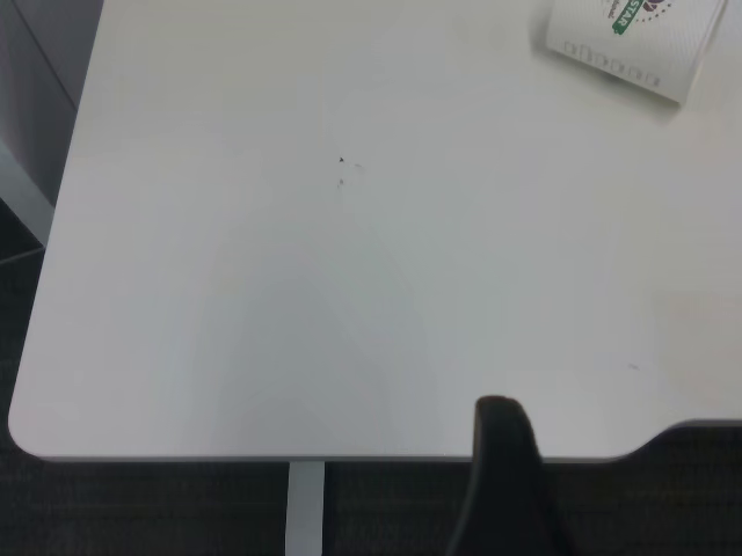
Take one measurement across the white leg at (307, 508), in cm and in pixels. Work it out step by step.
Physical size ~ 6.7 cm
Edge pixels: (286, 507), (323, 509)
Size in pixels = sqrt((323 - 286)**2 + (509 - 507)**2) = 37 px
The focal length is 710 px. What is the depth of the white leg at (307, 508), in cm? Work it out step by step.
Depth = focal length * physical size / size in pixels = 710 * 6.7 / 37 = 128.6 cm
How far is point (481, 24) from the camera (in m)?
0.626
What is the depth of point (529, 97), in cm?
59.2
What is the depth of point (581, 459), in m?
0.467
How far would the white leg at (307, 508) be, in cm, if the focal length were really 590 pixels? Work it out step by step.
Depth = focal length * physical size / size in pixels = 590 * 6.7 / 37 = 106.8 cm
